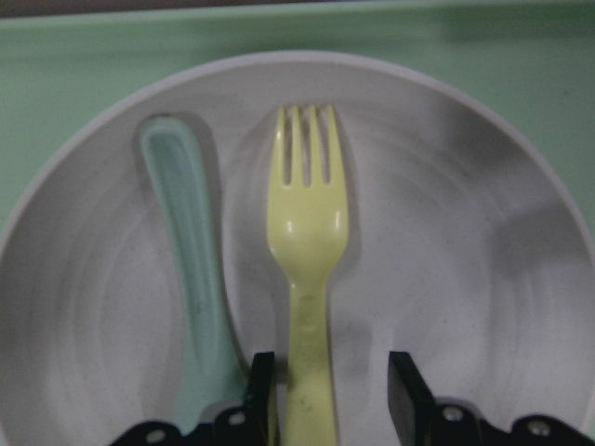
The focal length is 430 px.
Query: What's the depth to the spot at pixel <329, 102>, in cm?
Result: 13.2
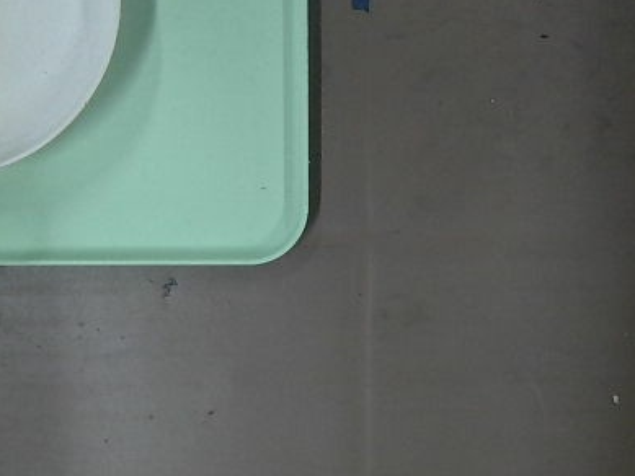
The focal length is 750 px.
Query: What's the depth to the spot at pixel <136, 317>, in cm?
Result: 45.8
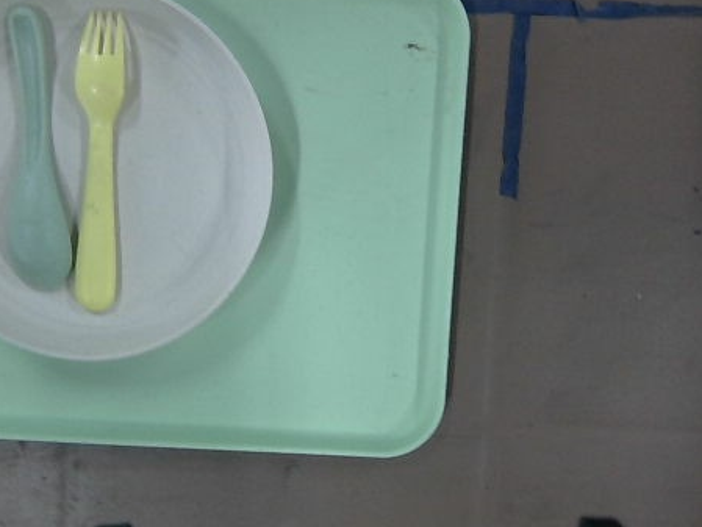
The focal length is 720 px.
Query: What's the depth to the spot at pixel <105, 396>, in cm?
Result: 40.5
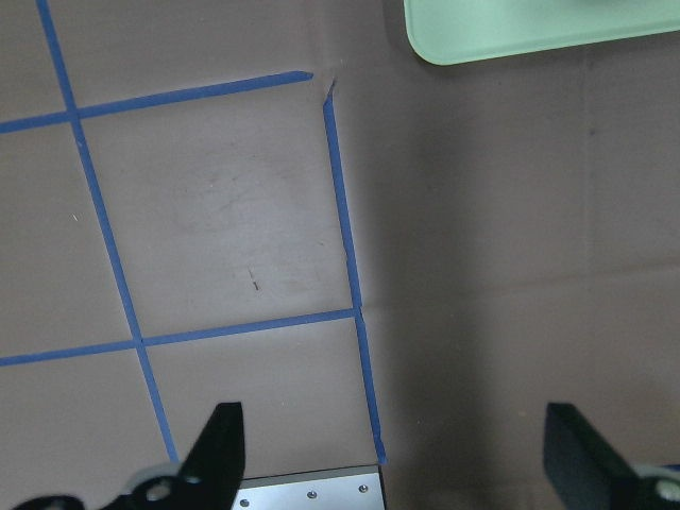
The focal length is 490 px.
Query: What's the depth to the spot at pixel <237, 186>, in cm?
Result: 47.9
